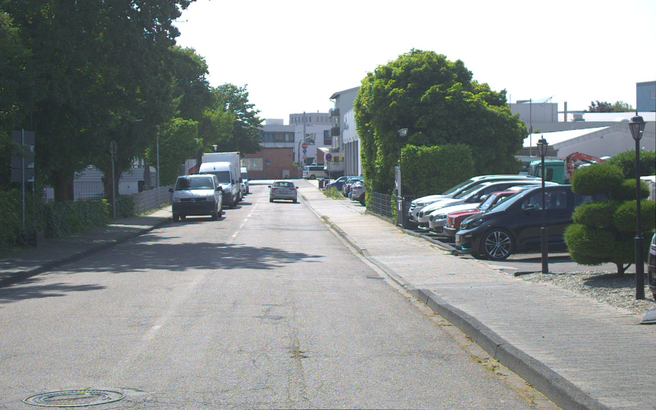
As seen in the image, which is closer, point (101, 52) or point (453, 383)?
point (453, 383)

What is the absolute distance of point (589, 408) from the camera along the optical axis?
7768mm

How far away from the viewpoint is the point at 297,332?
12584 mm

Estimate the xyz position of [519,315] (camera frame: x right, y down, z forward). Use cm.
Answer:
(224, 132, 1355)

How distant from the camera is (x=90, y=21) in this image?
1236 inches

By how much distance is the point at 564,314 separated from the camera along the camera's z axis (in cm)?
1376

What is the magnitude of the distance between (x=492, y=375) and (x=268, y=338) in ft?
9.34

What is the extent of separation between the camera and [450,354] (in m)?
11.0

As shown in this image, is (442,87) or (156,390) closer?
(156,390)

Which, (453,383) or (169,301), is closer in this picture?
(453,383)

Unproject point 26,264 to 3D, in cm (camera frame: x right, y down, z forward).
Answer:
(-602, 126, 2357)

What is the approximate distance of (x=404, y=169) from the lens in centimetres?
4291

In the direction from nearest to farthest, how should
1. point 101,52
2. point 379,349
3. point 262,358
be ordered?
point 262,358, point 379,349, point 101,52

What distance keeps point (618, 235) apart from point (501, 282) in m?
3.13

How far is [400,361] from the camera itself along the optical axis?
10559 mm

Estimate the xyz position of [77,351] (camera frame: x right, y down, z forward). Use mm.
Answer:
(-2340, 1410, 11024)

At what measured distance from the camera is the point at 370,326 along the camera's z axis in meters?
13.1

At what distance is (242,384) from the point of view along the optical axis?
9.07m

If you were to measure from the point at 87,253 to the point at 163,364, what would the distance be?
1777cm

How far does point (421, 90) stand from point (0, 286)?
25.9 metres

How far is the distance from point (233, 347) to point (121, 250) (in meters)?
19.1

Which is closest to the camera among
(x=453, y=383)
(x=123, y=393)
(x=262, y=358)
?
(x=123, y=393)

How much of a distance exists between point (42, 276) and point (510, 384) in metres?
13.9
